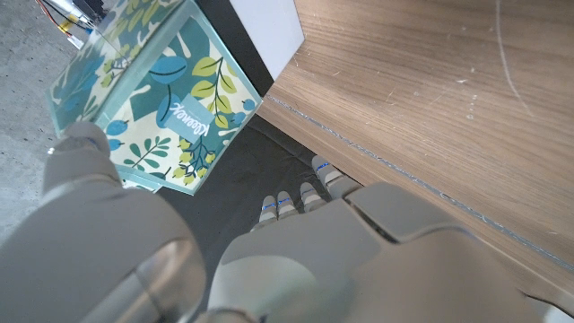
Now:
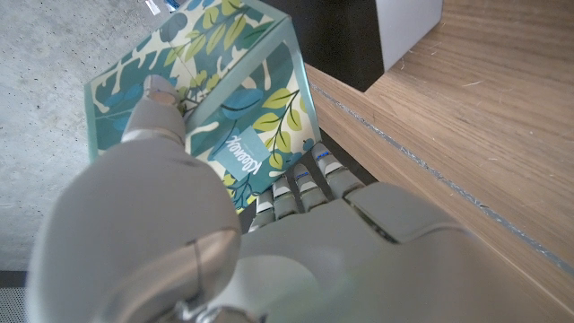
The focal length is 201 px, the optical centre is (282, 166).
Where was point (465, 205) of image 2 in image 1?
[370, 160]
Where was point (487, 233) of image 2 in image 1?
[389, 177]
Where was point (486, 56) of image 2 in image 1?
[334, 55]
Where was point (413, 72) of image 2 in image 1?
[304, 67]
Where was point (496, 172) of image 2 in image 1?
[373, 132]
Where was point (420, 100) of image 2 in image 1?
[316, 87]
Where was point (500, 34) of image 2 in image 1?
[334, 42]
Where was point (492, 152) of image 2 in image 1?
[365, 118]
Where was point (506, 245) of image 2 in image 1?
[400, 182]
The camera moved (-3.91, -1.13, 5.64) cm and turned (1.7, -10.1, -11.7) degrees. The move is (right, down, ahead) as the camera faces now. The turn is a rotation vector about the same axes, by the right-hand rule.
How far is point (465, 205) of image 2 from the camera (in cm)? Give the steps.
Same point in image 1: (370, 160)
Lens distortion: small
Corrected for the turn = (370, 160) rotated by (-1.7, 10.1, 11.7) degrees = (415, 189)
Shift in x = 415 - 465 = -50 px
Pixels from centre = 415 - 282 = 133 px
Depth = (focal length * move right - pixels from centre * move ahead) / shift = (201 * (-3.91) - 133 * 5.64) / (-50) = (-785.91 - 750.12) / (-50) = -1536.03 / (-50) = 30.7 cm
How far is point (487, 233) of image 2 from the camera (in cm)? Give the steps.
Same point in image 1: (389, 177)
Lens distortion: small
Corrected for the turn = (389, 177) rotated by (-1.7, 10.1, 11.7) degrees = (434, 213)
Shift in x = 434 - 487 = -53 px
Pixels from centre = 434 - 282 = 152 px
Depth = (focal length * move right - pixels from centre * move ahead) / shift = (201 * (-3.91) - 152 * 5.64) / (-53) = (-785.91 - 857.28) / (-53) = -1643.19 / (-53) = 31.0 cm
